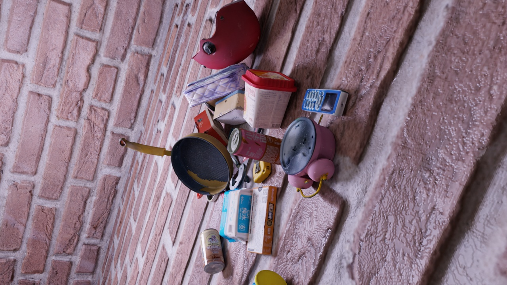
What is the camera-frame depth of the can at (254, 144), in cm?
78.1
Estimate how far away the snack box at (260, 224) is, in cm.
84.6
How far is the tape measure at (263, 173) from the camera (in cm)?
90.1
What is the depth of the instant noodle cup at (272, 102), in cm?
87.9
